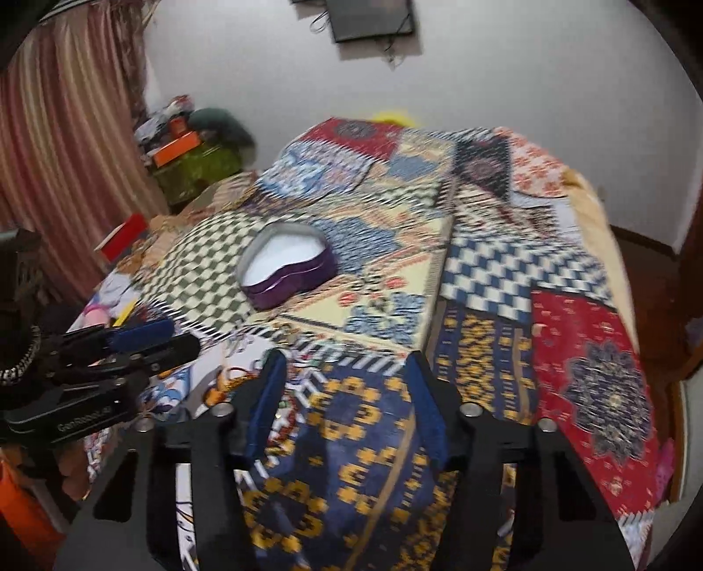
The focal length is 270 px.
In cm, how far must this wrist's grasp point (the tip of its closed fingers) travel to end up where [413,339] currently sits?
7.2

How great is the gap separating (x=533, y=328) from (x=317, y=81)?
1511 mm

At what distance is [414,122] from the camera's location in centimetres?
115.0

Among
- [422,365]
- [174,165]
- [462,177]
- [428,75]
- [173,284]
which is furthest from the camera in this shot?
[174,165]

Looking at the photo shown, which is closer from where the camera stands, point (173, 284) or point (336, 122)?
point (173, 284)

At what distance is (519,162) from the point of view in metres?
0.46

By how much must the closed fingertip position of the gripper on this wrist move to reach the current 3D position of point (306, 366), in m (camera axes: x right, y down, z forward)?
(-0.025, 0.014, 0.045)

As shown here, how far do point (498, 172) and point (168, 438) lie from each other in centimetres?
64.5

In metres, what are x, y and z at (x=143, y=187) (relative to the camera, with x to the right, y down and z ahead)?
(-1.334, -0.690, 1.361)

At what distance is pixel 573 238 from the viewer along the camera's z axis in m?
0.32

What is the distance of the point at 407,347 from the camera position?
0.17m

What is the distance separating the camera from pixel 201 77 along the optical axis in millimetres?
1210

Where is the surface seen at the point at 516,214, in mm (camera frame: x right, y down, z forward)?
(291, -129, 375)

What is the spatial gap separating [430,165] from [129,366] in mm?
635

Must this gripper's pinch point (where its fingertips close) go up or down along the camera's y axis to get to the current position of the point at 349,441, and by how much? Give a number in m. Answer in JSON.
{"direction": "down", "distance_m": 0.044}

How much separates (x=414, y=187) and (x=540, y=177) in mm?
326

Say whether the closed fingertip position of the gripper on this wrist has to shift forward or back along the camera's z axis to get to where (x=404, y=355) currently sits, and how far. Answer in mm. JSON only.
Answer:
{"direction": "forward", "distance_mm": 39}

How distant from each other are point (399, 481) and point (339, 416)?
51 mm

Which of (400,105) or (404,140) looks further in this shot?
(400,105)

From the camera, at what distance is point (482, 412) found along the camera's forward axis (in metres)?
0.07

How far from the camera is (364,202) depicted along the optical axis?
1.155ft

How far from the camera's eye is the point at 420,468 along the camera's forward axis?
0.364 feet

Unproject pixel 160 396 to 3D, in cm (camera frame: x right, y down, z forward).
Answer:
(-13.6, 7.9, 15.8)

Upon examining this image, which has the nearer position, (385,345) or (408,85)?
(385,345)

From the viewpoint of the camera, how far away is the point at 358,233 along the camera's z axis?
0.990 ft

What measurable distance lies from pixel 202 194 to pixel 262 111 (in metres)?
0.71

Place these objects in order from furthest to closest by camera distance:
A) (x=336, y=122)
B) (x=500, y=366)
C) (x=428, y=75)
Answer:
(x=428, y=75)
(x=336, y=122)
(x=500, y=366)
